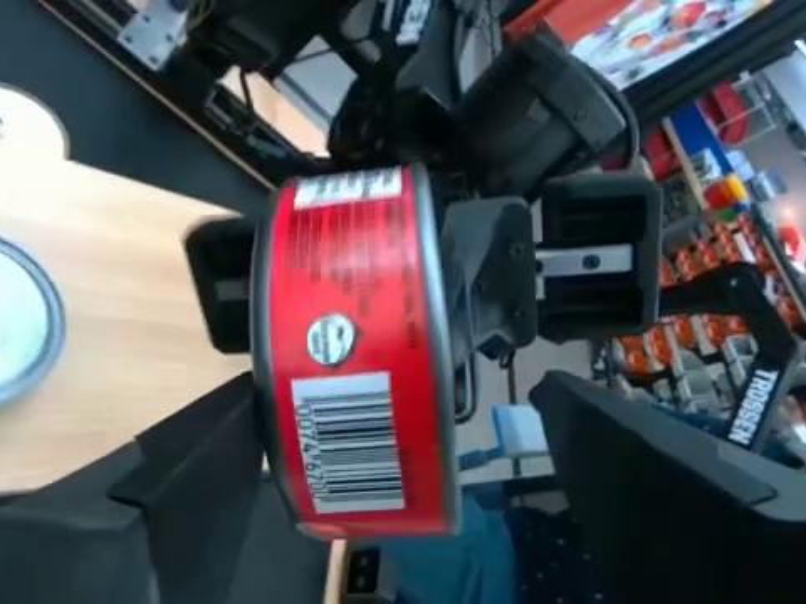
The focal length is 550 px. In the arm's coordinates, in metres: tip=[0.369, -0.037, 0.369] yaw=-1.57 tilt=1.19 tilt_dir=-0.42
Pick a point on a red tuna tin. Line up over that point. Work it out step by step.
Red tuna tin: at (358, 336)
Spot straight below the gripper: (15, 574)
Gap right in the image: about -0.024 m (measured parallel to the ground, though from here the point appears right of the landing spot)
Gap up in the image: about 0.000 m
Image right, in the arm's axes = (cos(yaw), sin(yaw)) = (cos(-1.57), sin(-1.57)) = (0.001, -1.000)
Image up, in the arm's axes = (-sin(yaw), cos(yaw)) = (1.000, 0.001)
Move = gap right * image right + gap up * image up = -0.024 * (0.001, -1.000) + 0.000 * (1.000, 0.001) = (0.000, 0.024) m
Goal = tip + move = (0.369, -0.037) + (0.000, 0.024) = (0.369, -0.013) m
Distance to move = sqrt(0.000^2 + 0.024^2) = 0.024 m
Lined up to begin with (within 0.02 m)? 0.024 >= 0.02, so no
